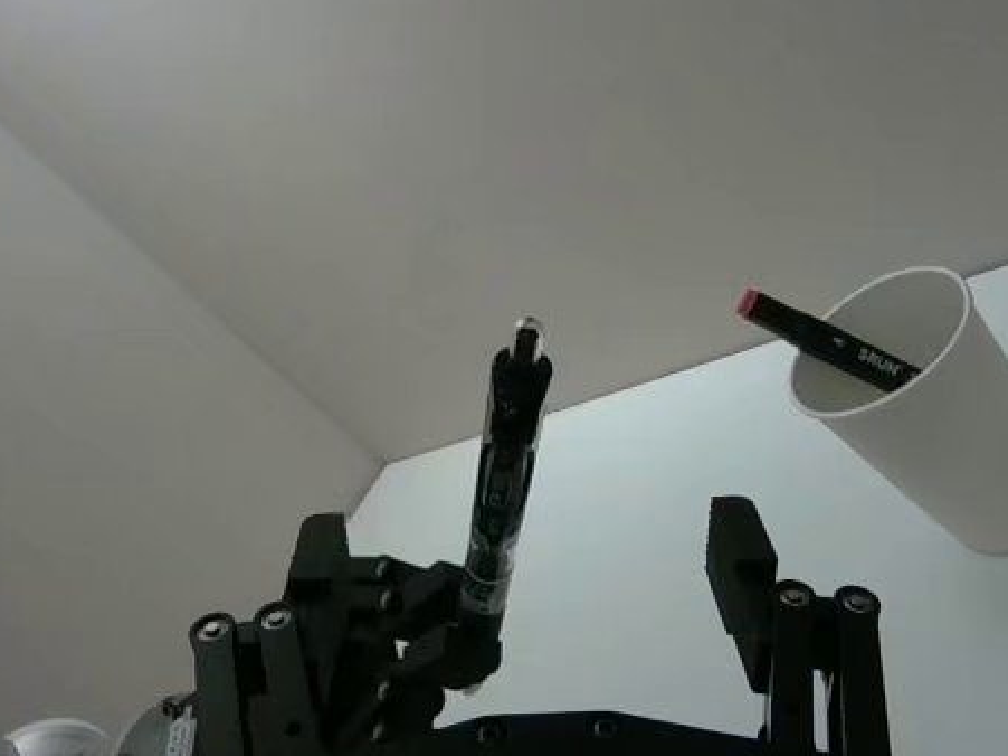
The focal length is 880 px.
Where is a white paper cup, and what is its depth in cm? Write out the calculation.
Pixel: (962, 439)
Edge pixels: (891, 481), (1000, 348)
Span in pixels = √((1000 − 891)² + (481 − 348)²) = 172 px
Actual span ≈ 7.3 cm
Depth = focal length × actual span ÷ span in pixels = 880 × 7.3 ÷ 172 = 37.3 cm
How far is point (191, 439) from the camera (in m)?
0.971
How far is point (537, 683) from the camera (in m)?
0.609
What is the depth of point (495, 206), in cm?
71.4
